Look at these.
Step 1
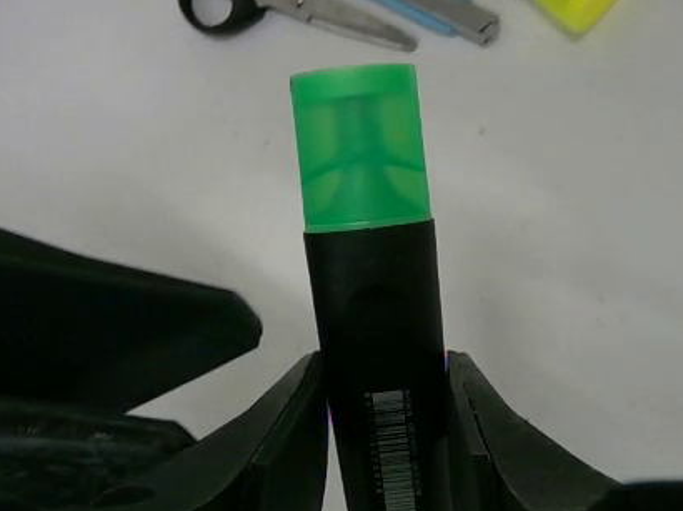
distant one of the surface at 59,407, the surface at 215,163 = The surface at 215,163
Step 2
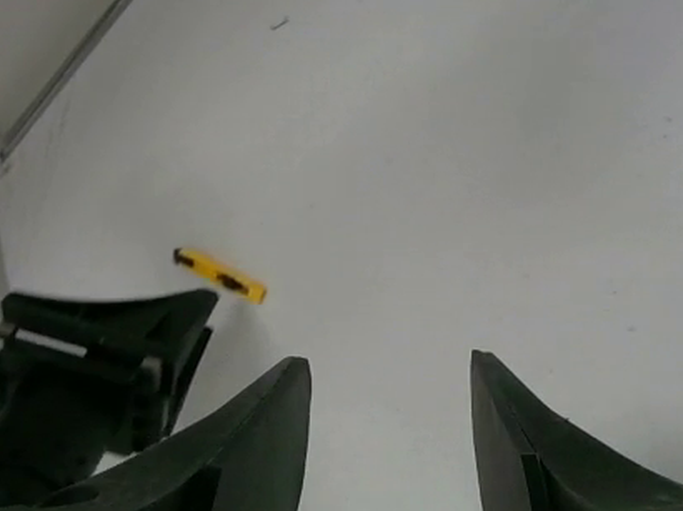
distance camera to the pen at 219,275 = 48.1 cm
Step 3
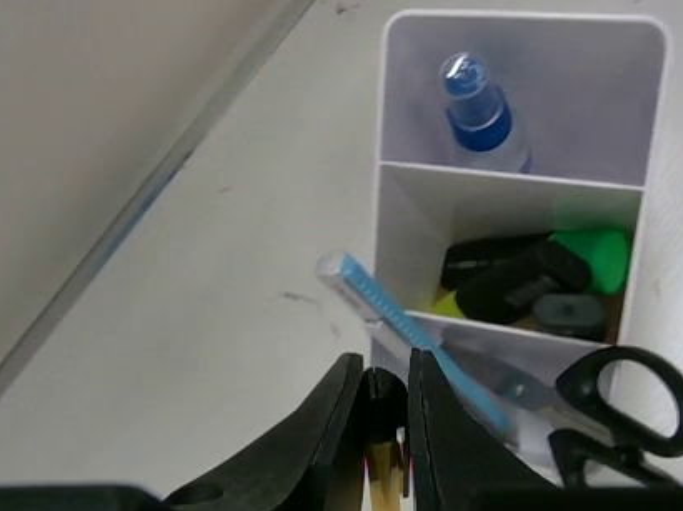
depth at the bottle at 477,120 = 22.9 cm
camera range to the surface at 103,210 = 42.9 cm
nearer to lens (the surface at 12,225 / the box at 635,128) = The box at 635,128
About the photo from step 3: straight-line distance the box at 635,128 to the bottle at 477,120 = 5.7 cm
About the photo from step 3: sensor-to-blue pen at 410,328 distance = 23.7 cm
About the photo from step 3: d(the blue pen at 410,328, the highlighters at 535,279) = 4.8 cm
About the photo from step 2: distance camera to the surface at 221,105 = 48.0 cm
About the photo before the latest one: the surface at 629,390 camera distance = 27.5 cm
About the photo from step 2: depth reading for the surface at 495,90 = 32.1 cm
